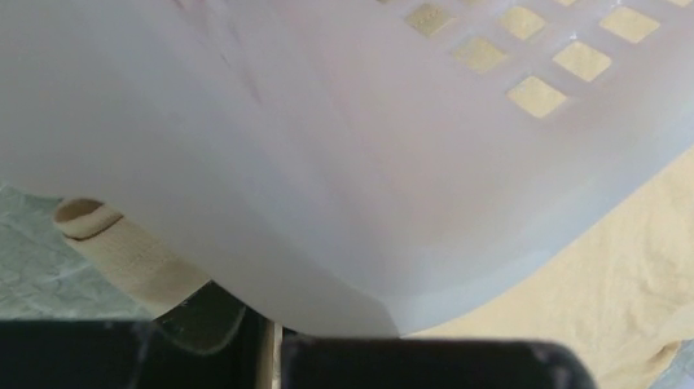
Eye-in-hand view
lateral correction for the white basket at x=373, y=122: right
